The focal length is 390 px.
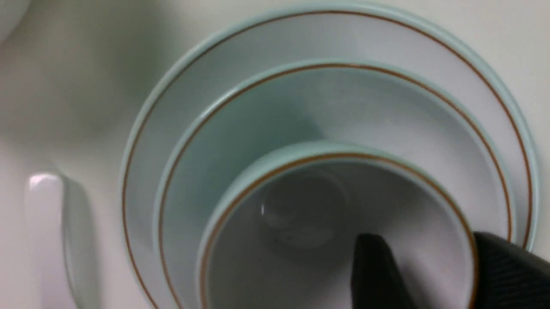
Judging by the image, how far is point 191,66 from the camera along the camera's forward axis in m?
0.181

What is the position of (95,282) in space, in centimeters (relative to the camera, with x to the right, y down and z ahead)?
(-9.7, 6.2, 20.2)

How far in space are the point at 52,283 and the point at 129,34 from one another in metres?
0.133

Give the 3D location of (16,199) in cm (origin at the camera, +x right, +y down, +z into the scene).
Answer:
(-13.3, 1.9, 19.6)

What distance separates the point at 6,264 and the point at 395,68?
0.216 m

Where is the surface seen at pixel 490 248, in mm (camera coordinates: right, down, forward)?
(52, 22, 98)

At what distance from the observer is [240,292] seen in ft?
0.557

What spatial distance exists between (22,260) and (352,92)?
0.609 ft

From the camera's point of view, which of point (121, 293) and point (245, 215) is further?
point (121, 293)

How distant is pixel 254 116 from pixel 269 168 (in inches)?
0.96

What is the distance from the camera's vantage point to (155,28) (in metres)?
0.182

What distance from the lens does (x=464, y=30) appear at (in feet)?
0.588

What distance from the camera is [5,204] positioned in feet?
0.643

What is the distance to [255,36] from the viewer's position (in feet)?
0.571

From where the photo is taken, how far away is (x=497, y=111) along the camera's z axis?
18.1cm

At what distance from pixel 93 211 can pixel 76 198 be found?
0.035 ft

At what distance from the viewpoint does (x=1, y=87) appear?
0.187m

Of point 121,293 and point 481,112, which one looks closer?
point 481,112

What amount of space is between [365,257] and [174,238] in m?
0.116

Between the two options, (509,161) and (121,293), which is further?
(121,293)

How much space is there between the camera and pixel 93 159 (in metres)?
0.192
